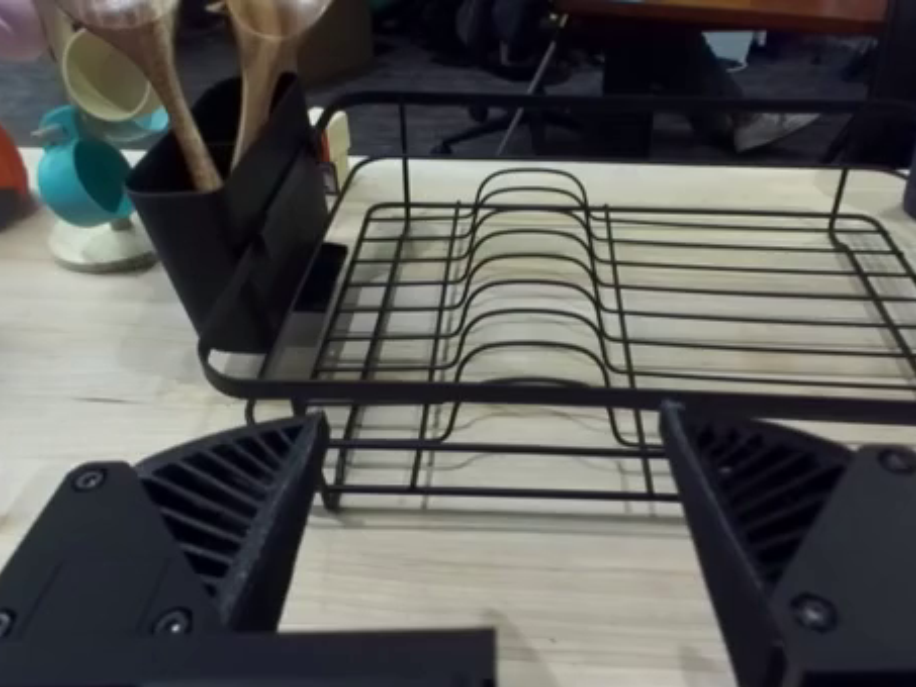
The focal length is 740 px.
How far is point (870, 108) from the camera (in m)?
0.496
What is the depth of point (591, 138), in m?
2.354
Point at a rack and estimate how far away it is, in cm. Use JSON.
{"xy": [548, 304], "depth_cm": 47.9}
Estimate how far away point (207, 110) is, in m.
0.426
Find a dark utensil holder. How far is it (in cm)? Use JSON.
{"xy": [261, 215], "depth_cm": 37.3}
